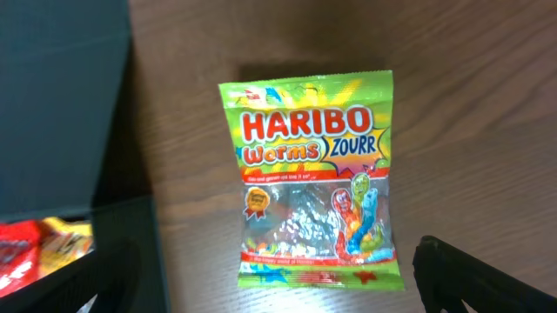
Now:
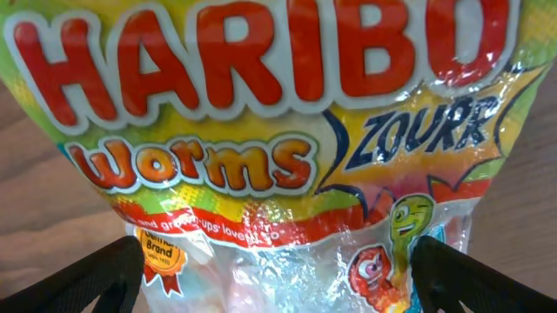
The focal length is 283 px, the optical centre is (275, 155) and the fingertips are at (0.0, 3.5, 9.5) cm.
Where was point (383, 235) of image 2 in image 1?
[347, 187]
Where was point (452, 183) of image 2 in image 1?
[371, 168]
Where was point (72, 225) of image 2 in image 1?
[214, 199]
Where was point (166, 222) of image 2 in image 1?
[268, 177]
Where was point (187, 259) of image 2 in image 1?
[269, 201]
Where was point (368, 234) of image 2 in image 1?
[340, 183]
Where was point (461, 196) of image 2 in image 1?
[378, 175]
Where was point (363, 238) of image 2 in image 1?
[337, 184]
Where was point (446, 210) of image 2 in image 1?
[374, 183]
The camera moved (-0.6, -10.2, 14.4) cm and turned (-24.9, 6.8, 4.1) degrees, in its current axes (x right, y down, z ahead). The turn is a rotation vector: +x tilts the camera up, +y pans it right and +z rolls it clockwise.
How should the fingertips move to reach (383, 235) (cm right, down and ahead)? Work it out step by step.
Match in image 1: (347, 187)
Lens distortion: small
Without the rotation = (347, 187) rotated by (24.9, -6.8, -4.1) degrees = (312, 57)
Parallax in y = 57 − 235 = -178 px
Pixels from centre = 57 − 155 = -98 px
Depth = (focal length × move down − pixels from centre × move ahead) ÷ parallax = (283 × (-10.2) − (-98) × 14.4) ÷ (-178) = (-2886.6 − (-1411.2)) ÷ (-178) = -1475.4 ÷ (-178) = 8.3 cm
Right of the camera = (x − centre x) × depth ÷ focal length = (383 − 275) × 8.3 ÷ 283 = 3.2 cm
Down from the camera = (y − centre y) × depth ÷ focal length = (235 − 155) × 8.3 ÷ 283 = 2.3 cm
Offset = (right, down, depth) − fingertips = (3.2, 2.3, 8.3) − (0.0, 3.5, 9.5) = (3.2, -1.2, -1.2) cm
If I closed now, would that point be between the fingertips? maybe
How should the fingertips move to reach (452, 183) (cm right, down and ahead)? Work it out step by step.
Match in image 1: (371, 168)
Lens distortion: small
Without the rotation = (371, 168) rotated by (24.9, -6.8, -4.1) degrees = (337, 34)
Parallax in y = 34 − 183 = -149 px
Pixels from centre = 34 − 155 = -121 px
Depth = (focal length × move down − pixels from centre × move ahead) ÷ parallax = (283 × (-10.2) − (-121) × 14.4) ÷ (-149) = (-2886.6 − (-1742.4)) ÷ (-149) = -1144.2 ÷ (-149) = 7.7 cm
Right of the camera = (x − centre x) × depth ÷ focal length = (452 − 275) × 7.7 ÷ 283 = 4.8 cm
Down from the camera = (y − centre y) × depth ÷ focal length = (183 − 155) × 7.7 ÷ 283 = 0.8 cm
Offset = (right, down, depth) − fingertips = (4.8, 0.8, 7.7) − (0.0, 3.5, 9.5) = (4.8, -2.7, -1.8) cm
If I closed now, would that point be between the fingertips? no
